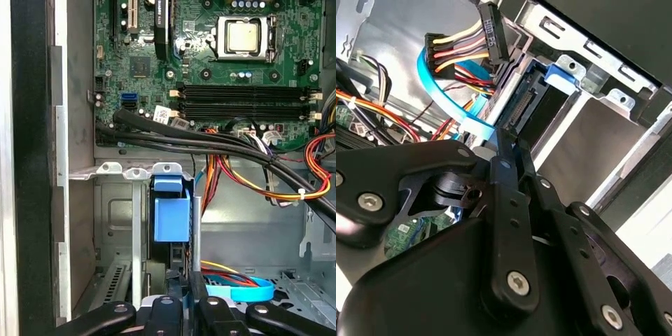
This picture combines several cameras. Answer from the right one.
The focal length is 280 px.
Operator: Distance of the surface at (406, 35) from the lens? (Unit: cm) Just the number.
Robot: 27.5
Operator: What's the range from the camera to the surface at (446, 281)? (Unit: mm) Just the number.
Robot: 64
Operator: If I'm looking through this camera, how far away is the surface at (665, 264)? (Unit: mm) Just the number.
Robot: 1671
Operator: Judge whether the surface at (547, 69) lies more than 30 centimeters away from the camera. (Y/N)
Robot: N
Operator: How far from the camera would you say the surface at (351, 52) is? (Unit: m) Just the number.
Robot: 0.222
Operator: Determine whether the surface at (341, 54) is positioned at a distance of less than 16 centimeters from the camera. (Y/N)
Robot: N
